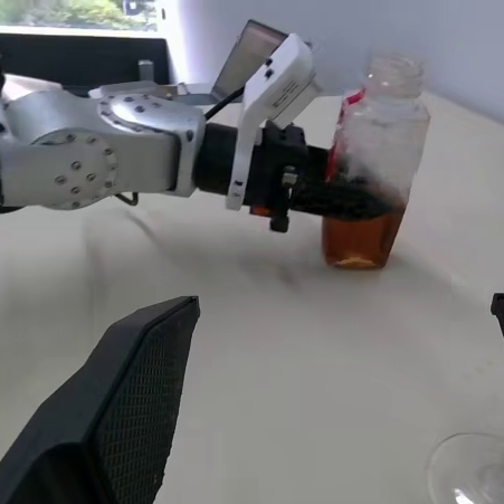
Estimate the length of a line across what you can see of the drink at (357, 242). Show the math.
True size ≈ 6.0 cm
Endpoints: (322, 246), (395, 238)
Size in the image = √((395 - 322)² + (246 - 238)²) = 73 px
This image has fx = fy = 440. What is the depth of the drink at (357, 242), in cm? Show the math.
Distance = focal length × true size / size in the image = 440 × 6.0 / 73 = 36.2 cm
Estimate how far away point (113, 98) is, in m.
0.30
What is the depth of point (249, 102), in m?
0.29
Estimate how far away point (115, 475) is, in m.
0.06
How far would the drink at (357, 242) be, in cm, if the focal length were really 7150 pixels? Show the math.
Distance = focal length × true size / size in the image = 7150 × 6.0 / 73 = 587.7 cm
